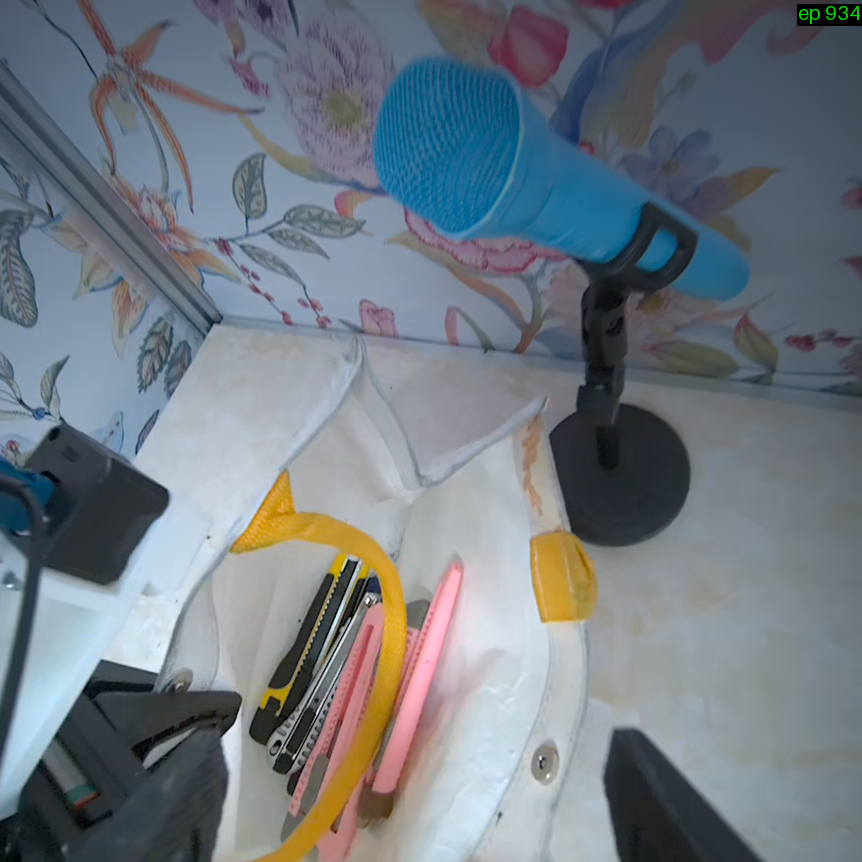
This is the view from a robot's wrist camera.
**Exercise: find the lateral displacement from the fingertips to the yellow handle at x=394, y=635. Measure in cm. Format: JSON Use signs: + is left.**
{"left_cm": 1.5}

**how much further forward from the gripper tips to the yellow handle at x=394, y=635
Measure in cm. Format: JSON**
{"result_cm": 20.0}

